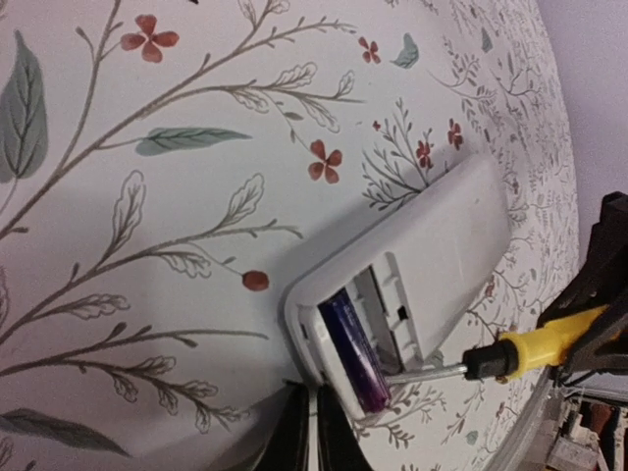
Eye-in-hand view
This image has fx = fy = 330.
I'd like the distance from the camera to the spot at pixel <520, 343>. Round it. 10 centimeters
How much is the distance from the spot at pixel <520, 343> to the spot at pixel <551, 60>? Round it. 60 centimeters
depth of the spot at pixel <520, 224>
Round it. 23 centimeters
Does the gap between the lens and the spot at pixel <293, 23> exceed 6 centimeters? yes
In this photo, does the spot at pixel <584, 362> lie less than 20 centimeters from the point the shot was taken from? yes
